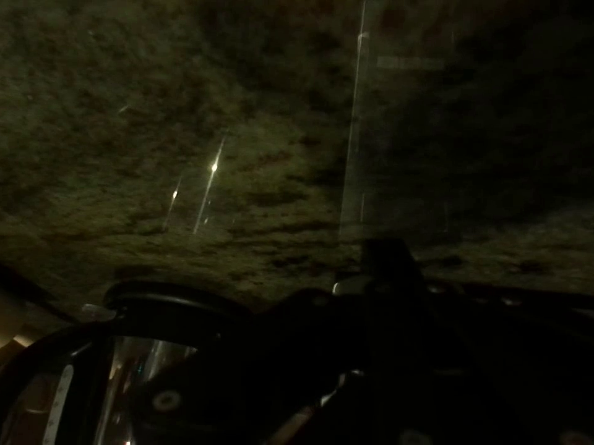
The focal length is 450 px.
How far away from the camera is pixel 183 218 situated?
0.979 ft

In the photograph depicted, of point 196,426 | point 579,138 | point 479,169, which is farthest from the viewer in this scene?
point 479,169

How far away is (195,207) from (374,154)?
4.86 inches

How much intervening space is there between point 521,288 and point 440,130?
0.175 meters

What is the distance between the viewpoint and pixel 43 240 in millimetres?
362

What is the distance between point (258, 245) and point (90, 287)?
8.82 inches

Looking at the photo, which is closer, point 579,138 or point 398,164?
point 579,138

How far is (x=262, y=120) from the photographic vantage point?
0.684ft

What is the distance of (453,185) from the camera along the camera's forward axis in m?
0.230

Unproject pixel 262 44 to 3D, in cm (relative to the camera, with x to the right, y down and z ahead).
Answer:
(-1.3, -6.8, 17.4)

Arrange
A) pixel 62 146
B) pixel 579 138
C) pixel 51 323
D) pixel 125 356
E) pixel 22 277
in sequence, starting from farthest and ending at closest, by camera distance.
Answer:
pixel 51 323 → pixel 22 277 → pixel 125 356 → pixel 62 146 → pixel 579 138

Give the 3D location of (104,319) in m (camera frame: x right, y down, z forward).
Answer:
(-0.171, 0.087, 0.404)

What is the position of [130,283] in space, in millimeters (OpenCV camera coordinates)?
(-151, 56, 413)

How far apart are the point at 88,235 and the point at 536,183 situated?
300mm

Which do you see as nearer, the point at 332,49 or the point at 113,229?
the point at 332,49

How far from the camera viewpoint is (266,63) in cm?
18.1

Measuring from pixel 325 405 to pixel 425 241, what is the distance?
20.6 cm

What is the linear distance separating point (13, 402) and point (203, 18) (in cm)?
31.0

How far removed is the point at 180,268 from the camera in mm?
375

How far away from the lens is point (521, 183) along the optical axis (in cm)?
22.1

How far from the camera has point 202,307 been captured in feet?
1.333

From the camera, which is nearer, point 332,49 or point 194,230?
point 332,49

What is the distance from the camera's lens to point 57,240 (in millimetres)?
359
